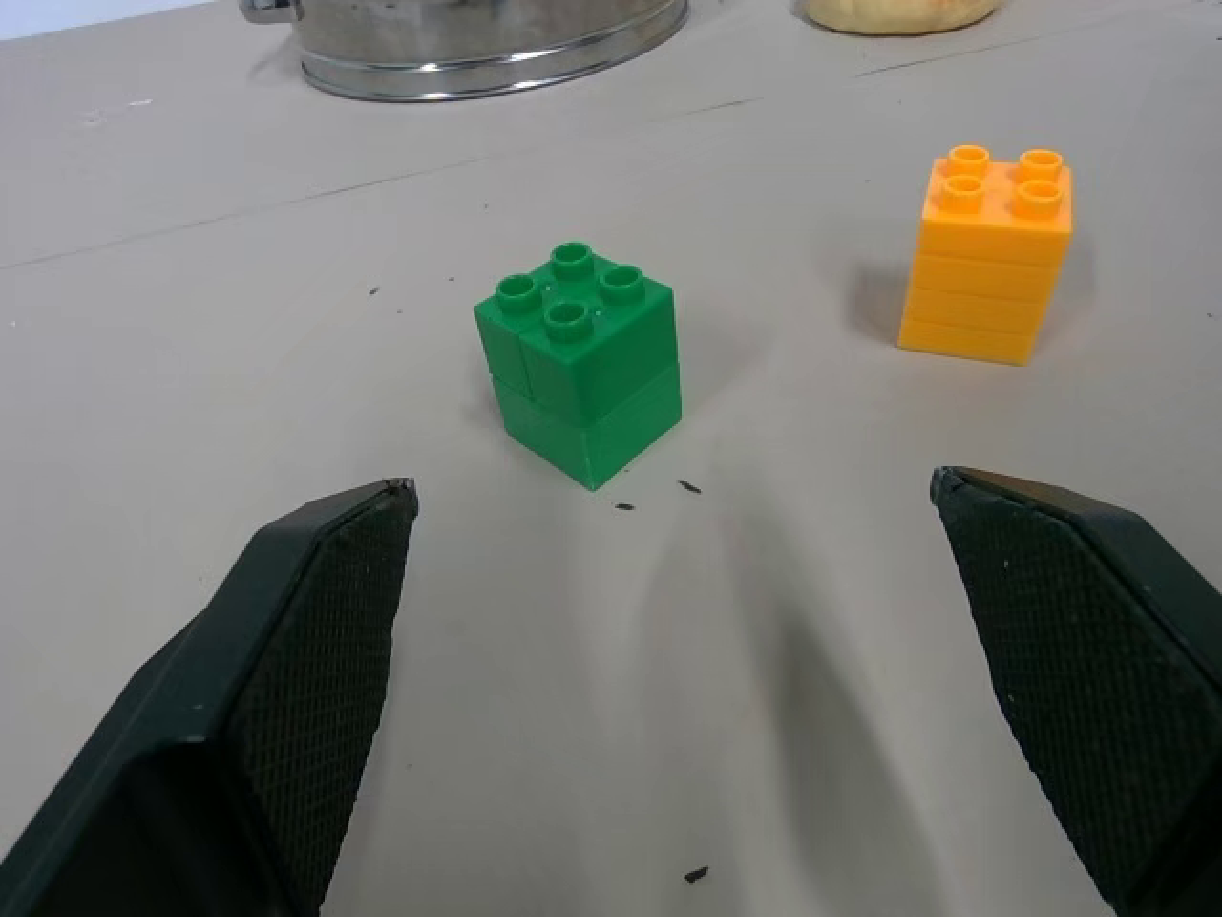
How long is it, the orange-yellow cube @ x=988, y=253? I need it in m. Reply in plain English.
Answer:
Tip to tip, the orange-yellow cube @ x=988, y=253 measures about 0.045 m.
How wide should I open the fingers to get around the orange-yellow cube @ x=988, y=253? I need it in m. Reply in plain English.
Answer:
To fit around the orange-yellow cube @ x=988, y=253, the fingers should spread 0.030 m.
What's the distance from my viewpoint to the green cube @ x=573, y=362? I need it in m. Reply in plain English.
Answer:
In this image, the depth of the green cube @ x=573, y=362 is roughly 0.138 m.
